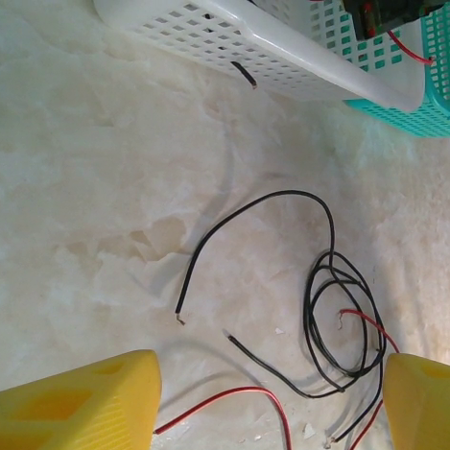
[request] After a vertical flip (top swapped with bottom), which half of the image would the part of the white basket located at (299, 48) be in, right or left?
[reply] right
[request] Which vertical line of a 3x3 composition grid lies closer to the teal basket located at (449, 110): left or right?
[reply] right
